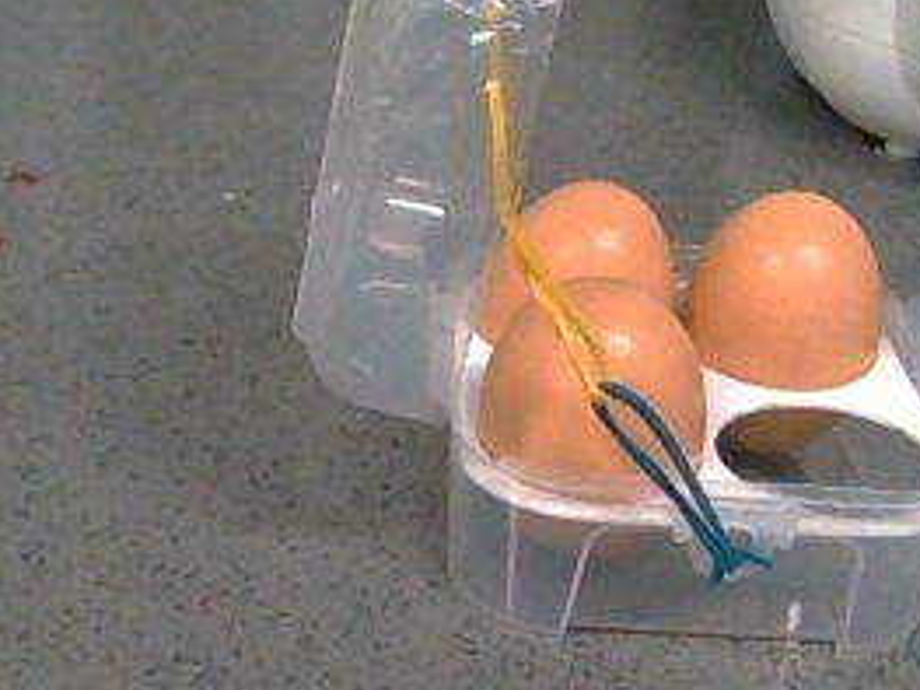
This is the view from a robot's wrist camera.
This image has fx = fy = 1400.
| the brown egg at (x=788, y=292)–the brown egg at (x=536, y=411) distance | 71mm. |
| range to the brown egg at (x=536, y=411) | 246mm. |
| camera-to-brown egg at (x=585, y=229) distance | 284mm. |
